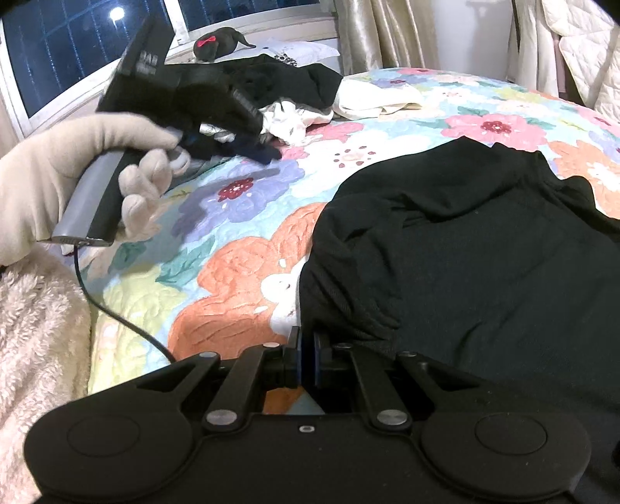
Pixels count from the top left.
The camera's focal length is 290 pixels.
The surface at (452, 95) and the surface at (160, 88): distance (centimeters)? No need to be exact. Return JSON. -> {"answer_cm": 55}
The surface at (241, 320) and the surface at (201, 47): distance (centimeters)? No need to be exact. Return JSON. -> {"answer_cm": 92}
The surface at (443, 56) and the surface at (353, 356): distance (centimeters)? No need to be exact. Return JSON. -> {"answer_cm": 169}
